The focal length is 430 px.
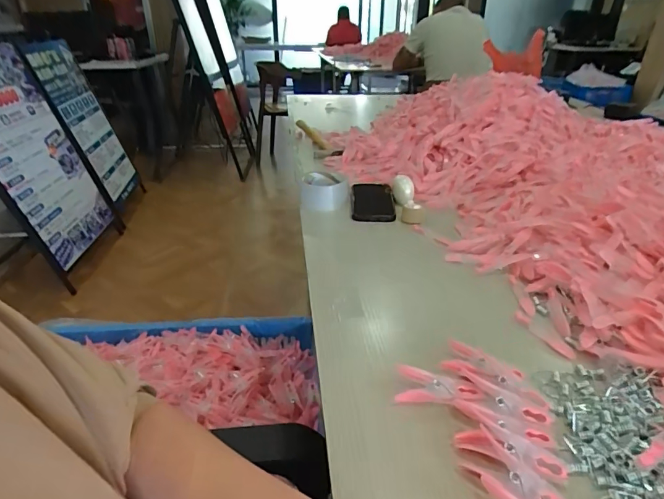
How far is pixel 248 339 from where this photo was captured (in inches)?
37.46

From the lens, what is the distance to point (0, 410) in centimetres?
19.1

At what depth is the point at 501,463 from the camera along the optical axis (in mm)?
317

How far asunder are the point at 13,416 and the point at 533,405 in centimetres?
36.4

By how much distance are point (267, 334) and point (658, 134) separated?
975 mm

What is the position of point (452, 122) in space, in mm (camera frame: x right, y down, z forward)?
(246, -257, 878)

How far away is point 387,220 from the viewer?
2.320 feet

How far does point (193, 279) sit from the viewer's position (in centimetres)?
190.1

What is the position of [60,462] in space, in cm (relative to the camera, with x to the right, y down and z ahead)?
(-12.9, 10.1, 20.5)

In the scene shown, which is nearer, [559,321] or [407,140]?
[559,321]

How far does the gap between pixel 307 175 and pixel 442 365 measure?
44.8cm

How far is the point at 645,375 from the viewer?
1.274 ft

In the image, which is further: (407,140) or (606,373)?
(407,140)

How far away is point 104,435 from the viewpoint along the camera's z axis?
0.837 feet

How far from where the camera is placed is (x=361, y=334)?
468mm

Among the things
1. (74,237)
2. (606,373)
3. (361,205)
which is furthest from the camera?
(74,237)

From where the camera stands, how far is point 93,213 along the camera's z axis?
193.8 cm

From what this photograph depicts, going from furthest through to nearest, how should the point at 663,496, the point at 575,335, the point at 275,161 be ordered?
the point at 275,161, the point at 575,335, the point at 663,496

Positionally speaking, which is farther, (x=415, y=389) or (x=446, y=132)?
(x=446, y=132)

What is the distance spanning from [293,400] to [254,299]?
0.872m

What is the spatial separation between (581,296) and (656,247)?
12.1 centimetres

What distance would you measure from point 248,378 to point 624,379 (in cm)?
62.4

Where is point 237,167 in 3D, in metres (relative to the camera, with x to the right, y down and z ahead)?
(-0.567, -0.489, 2.580)
